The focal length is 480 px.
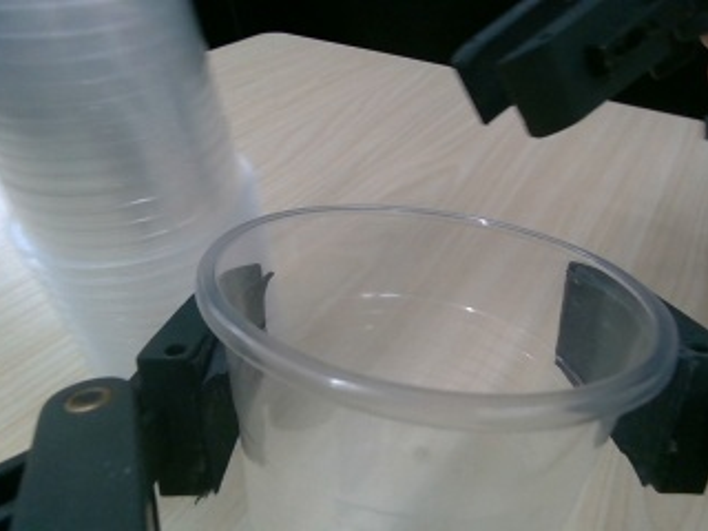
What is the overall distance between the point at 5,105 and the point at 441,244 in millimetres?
108

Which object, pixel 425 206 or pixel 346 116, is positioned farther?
pixel 346 116

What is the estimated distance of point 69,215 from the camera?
12.2 centimetres

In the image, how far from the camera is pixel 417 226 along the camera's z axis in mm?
129

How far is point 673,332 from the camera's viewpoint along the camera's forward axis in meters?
0.072

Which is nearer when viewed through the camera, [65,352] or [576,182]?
[65,352]

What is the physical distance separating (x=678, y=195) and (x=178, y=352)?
0.349 metres

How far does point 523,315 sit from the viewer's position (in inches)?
4.65

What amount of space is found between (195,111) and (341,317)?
67 mm

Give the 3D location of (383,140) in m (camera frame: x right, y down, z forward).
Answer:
(0.024, -0.099, 0.379)

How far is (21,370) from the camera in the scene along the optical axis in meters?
0.214

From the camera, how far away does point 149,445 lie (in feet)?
0.222

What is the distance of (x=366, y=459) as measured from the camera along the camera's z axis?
0.062 meters

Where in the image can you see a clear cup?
(428, 366)

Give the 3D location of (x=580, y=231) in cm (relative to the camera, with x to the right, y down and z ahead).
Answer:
(13.7, -2.1, 28.6)

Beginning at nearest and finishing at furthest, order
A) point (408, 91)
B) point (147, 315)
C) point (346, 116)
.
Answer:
point (147, 315) < point (346, 116) < point (408, 91)

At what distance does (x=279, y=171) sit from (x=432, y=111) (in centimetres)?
15.9

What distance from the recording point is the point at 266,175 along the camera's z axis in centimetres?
33.9
